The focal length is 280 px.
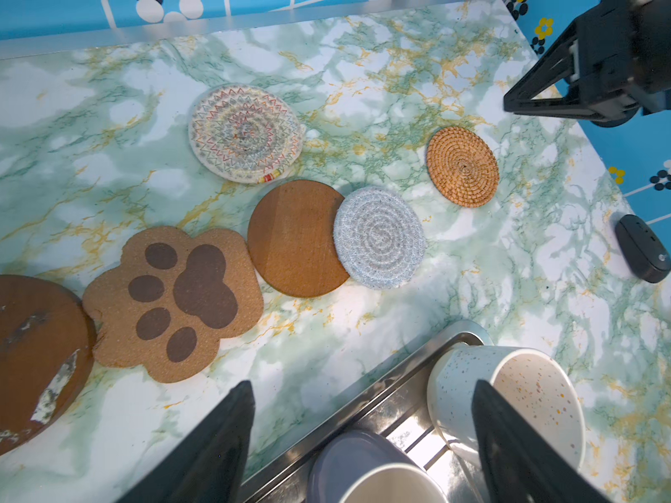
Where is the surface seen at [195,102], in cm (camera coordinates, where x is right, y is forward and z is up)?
(-14.0, 29.0, 14.3)

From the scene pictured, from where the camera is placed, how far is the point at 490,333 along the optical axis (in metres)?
0.311

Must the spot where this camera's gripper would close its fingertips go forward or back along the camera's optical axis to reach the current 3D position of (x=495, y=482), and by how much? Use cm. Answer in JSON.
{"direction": "back", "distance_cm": 1.7}

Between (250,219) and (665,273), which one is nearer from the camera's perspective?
(250,219)

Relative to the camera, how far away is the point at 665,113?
38.3 cm

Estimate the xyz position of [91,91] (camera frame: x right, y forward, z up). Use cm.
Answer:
(-22.1, 26.9, 13.7)

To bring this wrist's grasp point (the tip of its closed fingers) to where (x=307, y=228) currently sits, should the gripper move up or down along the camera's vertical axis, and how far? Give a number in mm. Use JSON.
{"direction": "up", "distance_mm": 67}

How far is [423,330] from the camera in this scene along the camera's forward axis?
11.60 inches

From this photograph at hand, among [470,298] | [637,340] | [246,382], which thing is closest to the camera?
[246,382]

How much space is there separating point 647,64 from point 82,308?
1.396 ft

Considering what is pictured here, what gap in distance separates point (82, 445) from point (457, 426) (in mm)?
269

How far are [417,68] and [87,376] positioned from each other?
461 mm

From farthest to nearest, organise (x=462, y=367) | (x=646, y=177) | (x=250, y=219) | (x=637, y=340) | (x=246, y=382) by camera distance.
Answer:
(x=646, y=177) > (x=637, y=340) > (x=250, y=219) > (x=462, y=367) > (x=246, y=382)

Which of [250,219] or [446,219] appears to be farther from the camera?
[446,219]

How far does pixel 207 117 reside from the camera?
28.1 cm

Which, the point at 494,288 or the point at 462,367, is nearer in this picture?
the point at 462,367

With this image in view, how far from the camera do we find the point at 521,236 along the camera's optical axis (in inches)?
13.84

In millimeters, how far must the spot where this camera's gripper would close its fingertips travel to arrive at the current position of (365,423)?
190

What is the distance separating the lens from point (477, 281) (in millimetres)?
322

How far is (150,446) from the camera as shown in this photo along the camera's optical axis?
8.90 inches

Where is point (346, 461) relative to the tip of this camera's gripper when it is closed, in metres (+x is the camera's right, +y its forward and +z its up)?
(0.000, 0.101, -0.088)

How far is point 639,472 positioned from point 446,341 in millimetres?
292

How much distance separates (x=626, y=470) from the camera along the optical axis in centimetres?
31.2

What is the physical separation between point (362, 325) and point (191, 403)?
15.3 centimetres

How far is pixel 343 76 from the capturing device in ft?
1.113

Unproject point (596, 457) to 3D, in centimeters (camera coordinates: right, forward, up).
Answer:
(29.6, 30.8, -22.0)

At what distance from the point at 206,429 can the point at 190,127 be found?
0.270 m
